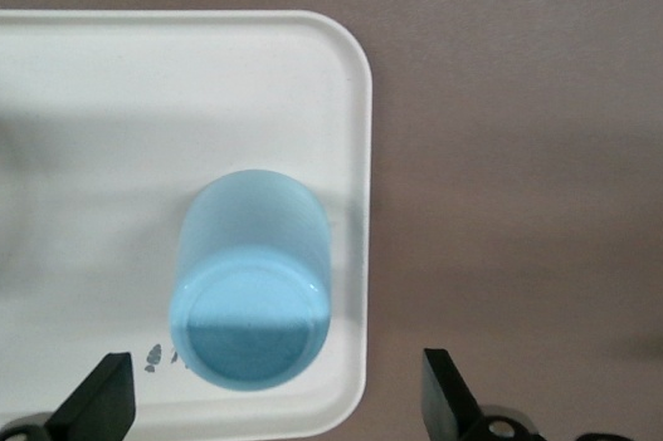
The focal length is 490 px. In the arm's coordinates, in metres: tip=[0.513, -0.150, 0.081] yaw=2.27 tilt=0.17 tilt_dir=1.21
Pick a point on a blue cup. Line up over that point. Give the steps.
Blue cup: pixel (250, 298)
Where the gripper would land: (280, 360)
Offset right in the picture ≈ -0.008 m
Offset up in the picture ≈ 0.024 m
Picture right, in the arm's axes = (cos(yaw), sin(yaw)) = (cos(2.27), sin(2.27)) = (-0.644, 0.765)
Picture up, in the arm's axes = (-sin(yaw), cos(yaw)) = (-0.765, -0.644)
Move = offset right * picture right + offset up * picture up = -0.008 * (-0.644, 0.765) + 0.024 * (-0.765, -0.644) = (-0.013, -0.022) m
New position = tip + move = (0.513, -0.150) + (-0.013, -0.022) = (0.500, -0.172) m
Distance to move = sqrt((-0.013)^2 + (-0.022)^2) = 0.026 m
Lined up before the move (within 0.02 m)? 0.026 >= 0.02, so no
